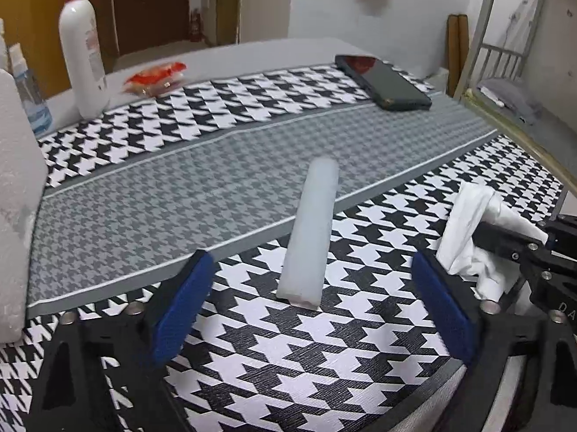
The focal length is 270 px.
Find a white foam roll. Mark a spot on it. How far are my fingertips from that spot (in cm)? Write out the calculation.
Where the fingertips would meet: pixel (310, 247), depth ≈ 13.1 cm
White foam roll: pixel (301, 283), depth ≈ 12.6 cm
Forward = object depth − fingertip depth = 12.6 − 13.1 = -0.5 cm
Right of the fingertips ≈ -0.5 cm
Down from the fingertips ≈ 1.8 cm
Distance = √(forward² + right² + down²) = √((-0.5)² + (-0.5)² + 1.8²) = 1.9 cm
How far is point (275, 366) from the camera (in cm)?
10.3
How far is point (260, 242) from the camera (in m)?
0.154
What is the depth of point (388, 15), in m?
1.399
